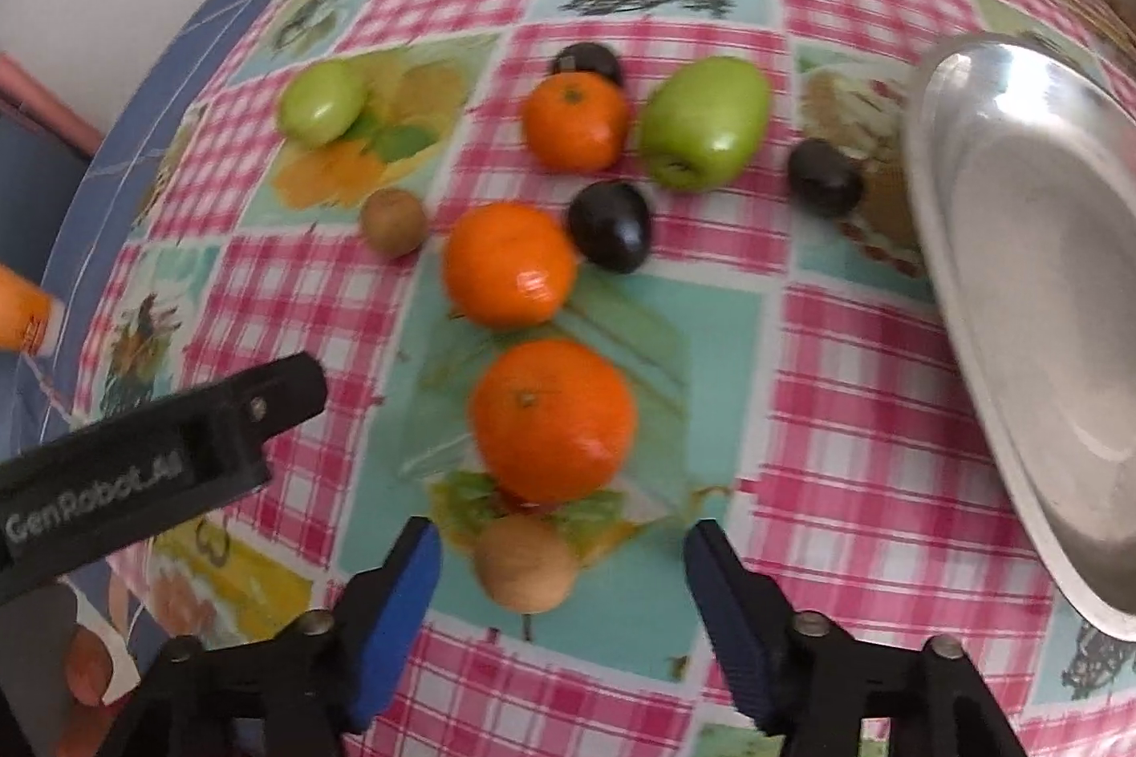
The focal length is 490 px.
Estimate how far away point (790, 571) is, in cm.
11.5
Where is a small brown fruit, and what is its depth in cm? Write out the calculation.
Location: (525, 573)
Edge pixels: (479, 585), (569, 540)
Size in pixels = sqrt((569 - 479)**2 + (585 - 540)**2) = 101 px
Real size ~ 2.5 cm
Depth = focal length * real size / size in pixels = 490 * 2.5 / 101 = 12.1 cm
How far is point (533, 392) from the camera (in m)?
0.107
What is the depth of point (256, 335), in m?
0.177
